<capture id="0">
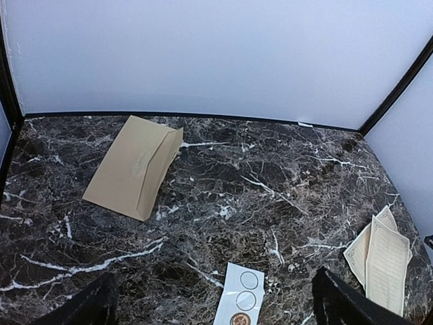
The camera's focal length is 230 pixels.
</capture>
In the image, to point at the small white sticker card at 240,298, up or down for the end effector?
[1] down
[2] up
1

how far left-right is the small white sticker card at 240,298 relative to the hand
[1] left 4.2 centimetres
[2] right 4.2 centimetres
2

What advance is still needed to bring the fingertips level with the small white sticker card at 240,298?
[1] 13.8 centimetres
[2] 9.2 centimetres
1

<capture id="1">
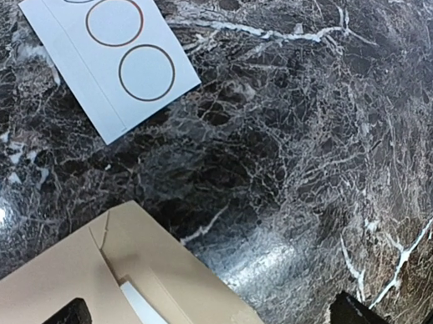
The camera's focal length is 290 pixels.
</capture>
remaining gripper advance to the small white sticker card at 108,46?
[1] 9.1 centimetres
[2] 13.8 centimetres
1

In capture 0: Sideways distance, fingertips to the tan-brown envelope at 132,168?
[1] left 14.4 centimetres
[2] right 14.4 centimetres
1

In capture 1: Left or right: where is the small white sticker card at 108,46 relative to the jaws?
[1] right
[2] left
2

